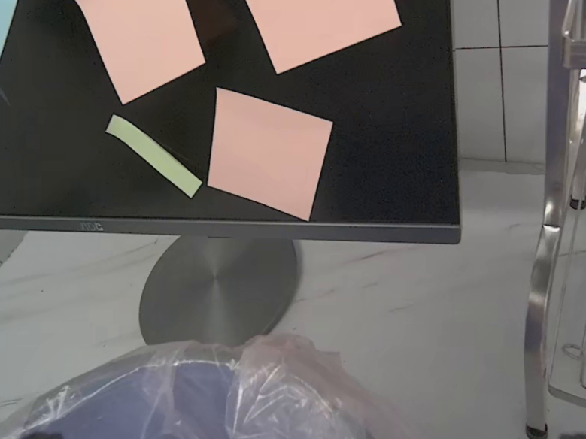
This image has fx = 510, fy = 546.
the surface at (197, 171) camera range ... 15 inches
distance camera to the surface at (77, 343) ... 25 inches
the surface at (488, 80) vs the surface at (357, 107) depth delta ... 9 inches
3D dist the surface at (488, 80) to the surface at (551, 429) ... 13 inches
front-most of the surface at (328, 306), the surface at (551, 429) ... the surface at (551, 429)
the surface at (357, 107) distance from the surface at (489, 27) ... 11 inches
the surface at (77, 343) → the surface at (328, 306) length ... 13 inches
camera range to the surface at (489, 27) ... 19 inches
